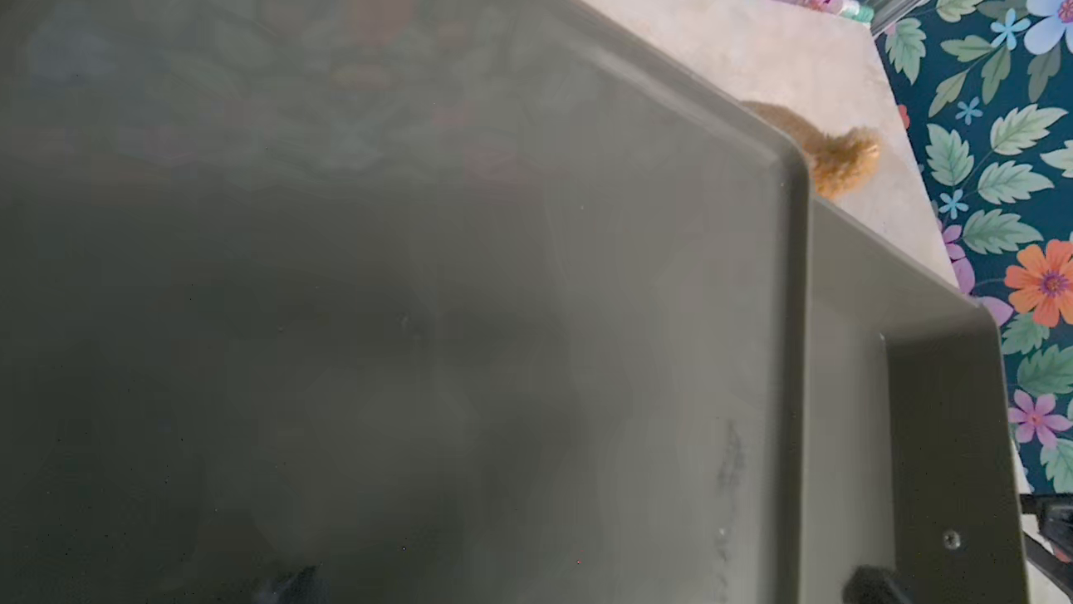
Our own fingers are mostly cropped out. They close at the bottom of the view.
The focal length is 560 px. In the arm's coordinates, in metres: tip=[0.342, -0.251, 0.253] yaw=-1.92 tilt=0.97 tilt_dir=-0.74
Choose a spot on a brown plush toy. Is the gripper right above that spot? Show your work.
Brown plush toy: at (841, 159)
Where the gripper would land: (531, 584)
Gap right in the image ≈ 0.191 m
Gap up in the image ≈ 0.186 m
Image right, in the arm's axes = (cos(yaw), sin(yaw)) = (cos(-1.92), sin(-1.92)) = (-0.342, -0.940)
Image up, in the arm's axes = (-sin(yaw), cos(yaw)) = (0.940, -0.342)
Move = gap right × image right + gap up × image up = 0.191 × (-0.342, -0.940) + 0.186 × (0.940, -0.342) = (0.110, -0.243) m
Goal = tip + move = (0.342, -0.251) + (0.110, -0.243) = (0.452, -0.494) m
Length of the move = √(0.110² + (-0.243)²) = 0.267 m
Lined up (within 0.02 m)? 0.267 ≥ 0.02, so no
